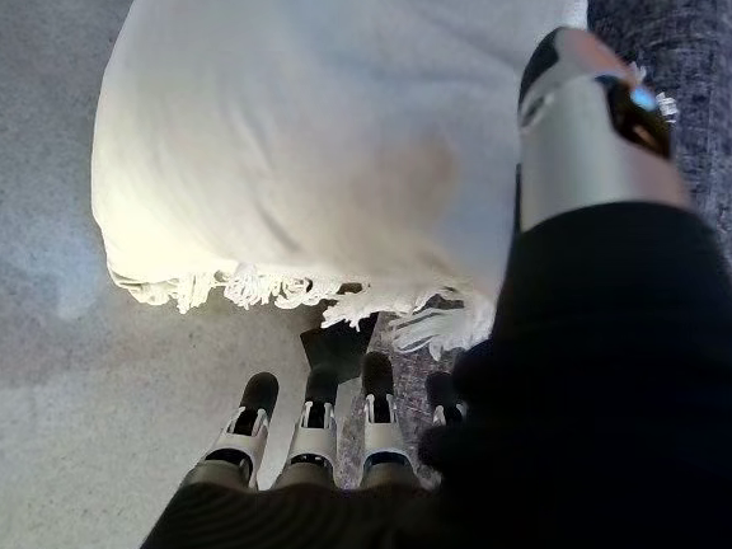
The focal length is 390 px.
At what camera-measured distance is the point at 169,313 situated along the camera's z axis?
0.362m

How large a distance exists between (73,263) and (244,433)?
296 mm

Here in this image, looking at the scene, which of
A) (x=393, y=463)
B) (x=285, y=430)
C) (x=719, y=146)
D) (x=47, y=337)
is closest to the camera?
(x=393, y=463)

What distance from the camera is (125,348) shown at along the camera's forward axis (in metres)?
0.338

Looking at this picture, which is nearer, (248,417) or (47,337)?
(248,417)

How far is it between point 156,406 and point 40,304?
0.427ft

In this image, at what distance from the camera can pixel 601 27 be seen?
0.629 ft

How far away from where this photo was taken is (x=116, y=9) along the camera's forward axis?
34.3 cm

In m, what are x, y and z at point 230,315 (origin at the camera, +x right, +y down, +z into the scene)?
(-0.140, 0.043, 0.395)

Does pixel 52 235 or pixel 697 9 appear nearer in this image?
pixel 697 9

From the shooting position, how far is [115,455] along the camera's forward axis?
0.329 meters

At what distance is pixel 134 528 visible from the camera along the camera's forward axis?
13.18 inches

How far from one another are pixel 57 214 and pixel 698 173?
1.334 feet

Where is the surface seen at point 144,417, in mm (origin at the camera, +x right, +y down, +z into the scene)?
(-203, 131, 345)

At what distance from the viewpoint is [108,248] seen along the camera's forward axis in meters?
0.313

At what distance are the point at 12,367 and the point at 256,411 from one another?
28.8 cm

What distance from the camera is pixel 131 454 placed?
13.26 inches
